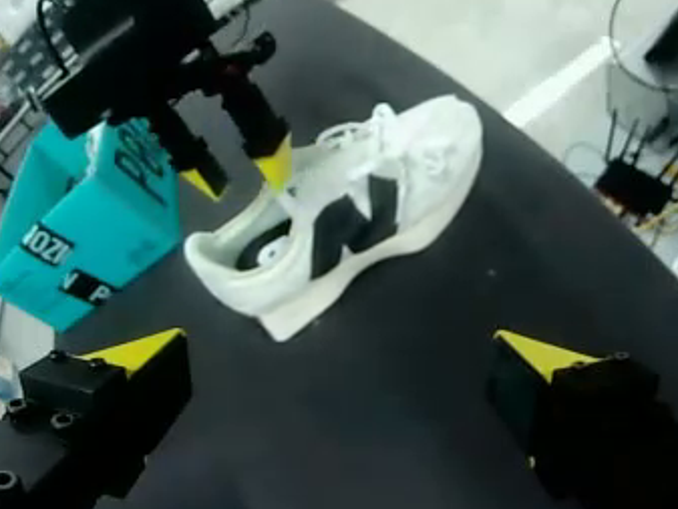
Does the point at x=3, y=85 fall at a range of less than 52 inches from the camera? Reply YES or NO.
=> NO
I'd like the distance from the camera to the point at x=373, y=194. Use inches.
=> about 13.4 inches
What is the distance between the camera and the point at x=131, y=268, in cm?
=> about 53.3 centimeters
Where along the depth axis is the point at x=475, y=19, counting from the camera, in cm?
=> about 170.6 centimeters
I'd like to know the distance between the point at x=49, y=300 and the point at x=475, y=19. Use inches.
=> about 78.3 inches
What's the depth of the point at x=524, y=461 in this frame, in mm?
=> about 256 millimeters
